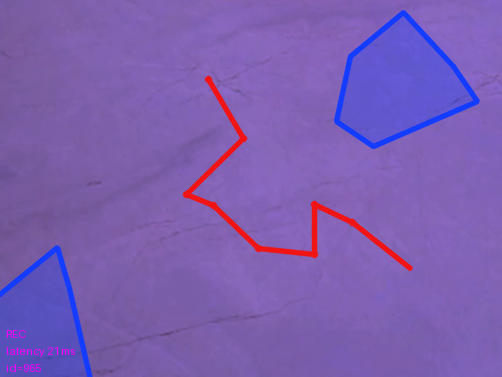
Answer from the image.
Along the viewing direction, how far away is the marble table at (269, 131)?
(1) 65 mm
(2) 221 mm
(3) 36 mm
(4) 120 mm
2
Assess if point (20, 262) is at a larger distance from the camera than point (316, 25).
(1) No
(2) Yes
1
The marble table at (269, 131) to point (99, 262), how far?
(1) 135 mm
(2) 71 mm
2
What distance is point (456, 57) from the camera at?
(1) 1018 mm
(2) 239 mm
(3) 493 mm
2
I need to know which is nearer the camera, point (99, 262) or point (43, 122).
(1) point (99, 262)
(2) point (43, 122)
1
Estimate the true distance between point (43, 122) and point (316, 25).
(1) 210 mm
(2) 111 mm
2
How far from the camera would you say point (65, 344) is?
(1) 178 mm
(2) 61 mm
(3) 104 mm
1
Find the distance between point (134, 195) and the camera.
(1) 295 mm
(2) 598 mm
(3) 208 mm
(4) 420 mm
3
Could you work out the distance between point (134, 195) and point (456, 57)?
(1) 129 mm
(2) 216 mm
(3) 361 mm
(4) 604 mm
1
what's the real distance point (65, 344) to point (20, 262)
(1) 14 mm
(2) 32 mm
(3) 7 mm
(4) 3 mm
2
